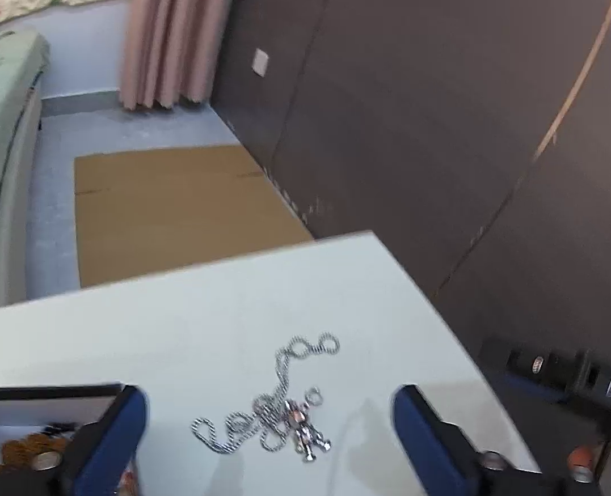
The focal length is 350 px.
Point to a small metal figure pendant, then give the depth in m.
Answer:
[309,435], 0.215 m

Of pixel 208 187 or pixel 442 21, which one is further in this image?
pixel 208 187

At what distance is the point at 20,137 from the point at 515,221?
3.724 ft

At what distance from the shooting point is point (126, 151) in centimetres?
116.3

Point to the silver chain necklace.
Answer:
[272, 412]

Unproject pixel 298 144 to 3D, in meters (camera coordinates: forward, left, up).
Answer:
(1.094, 0.017, 0.335)

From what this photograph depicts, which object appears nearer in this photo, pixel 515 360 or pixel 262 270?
pixel 515 360

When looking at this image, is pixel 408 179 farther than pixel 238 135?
No

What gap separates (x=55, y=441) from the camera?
0.418 ft

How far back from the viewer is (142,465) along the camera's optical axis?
0.162 m

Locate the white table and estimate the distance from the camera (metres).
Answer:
(209, 330), 0.250 metres

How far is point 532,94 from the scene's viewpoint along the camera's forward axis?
49.3 centimetres

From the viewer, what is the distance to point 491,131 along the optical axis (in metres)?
0.584

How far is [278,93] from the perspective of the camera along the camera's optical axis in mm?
1140

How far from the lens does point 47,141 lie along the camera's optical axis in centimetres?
108.4

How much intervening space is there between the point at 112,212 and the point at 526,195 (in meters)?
1.034

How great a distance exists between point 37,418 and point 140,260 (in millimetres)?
737

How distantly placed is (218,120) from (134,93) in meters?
0.417

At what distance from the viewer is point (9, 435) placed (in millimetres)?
133

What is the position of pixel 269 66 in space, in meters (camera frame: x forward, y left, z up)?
(1.159, 0.113, 0.674)
